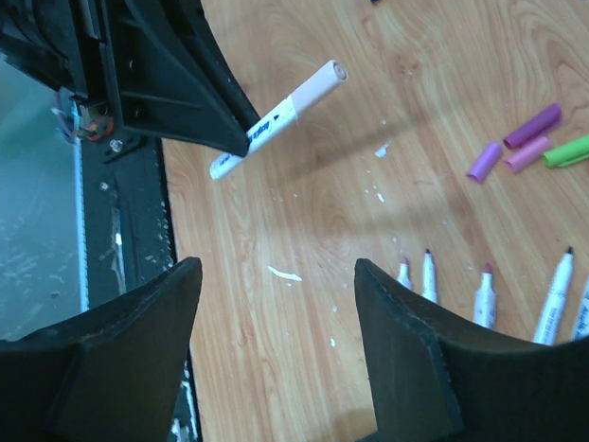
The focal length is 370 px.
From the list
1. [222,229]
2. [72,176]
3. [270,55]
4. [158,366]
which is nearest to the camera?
[158,366]

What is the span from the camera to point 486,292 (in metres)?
0.255

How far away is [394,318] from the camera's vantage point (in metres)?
0.093

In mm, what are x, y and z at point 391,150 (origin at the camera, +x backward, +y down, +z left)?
(-318, -61, -84)

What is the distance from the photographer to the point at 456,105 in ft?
1.004

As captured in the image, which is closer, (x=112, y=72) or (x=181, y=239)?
(x=112, y=72)

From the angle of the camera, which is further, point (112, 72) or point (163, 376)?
point (112, 72)

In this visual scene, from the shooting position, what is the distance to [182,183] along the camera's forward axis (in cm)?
40.2

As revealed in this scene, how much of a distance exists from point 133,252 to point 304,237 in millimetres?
200

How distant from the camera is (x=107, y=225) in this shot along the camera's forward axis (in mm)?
424

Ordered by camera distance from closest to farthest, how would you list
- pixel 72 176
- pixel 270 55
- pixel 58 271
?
pixel 270 55
pixel 58 271
pixel 72 176

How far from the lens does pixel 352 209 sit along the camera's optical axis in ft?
1.045

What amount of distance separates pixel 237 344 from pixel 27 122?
49.1 cm

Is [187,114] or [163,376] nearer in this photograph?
[163,376]

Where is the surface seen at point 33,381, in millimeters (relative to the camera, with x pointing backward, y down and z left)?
(-53, 24, 38)

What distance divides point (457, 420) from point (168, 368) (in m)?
0.082

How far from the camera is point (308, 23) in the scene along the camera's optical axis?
1.278 ft

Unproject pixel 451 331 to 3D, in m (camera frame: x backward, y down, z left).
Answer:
(-0.077, 0.023, -0.033)

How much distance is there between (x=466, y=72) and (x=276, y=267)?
0.234 m

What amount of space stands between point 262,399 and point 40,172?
17.29 inches

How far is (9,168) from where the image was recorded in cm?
53.7

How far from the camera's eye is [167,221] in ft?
1.301
